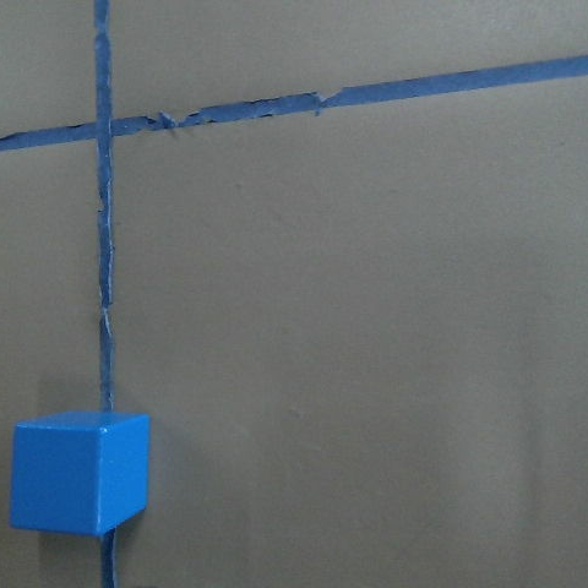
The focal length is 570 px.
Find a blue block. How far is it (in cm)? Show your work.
Position in the image: (79, 462)
Opposite edges: (13, 469), (146, 476)
Apparent size = √((146 − 13)² + (476 − 469)²) = 133 px
Physical size ≈ 6.5 cm
Depth = focal length × physical size / apparent size = 570 × 6.5 / 133 = 27.9 cm
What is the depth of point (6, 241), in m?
0.34
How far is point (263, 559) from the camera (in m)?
0.29
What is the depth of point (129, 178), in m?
0.33
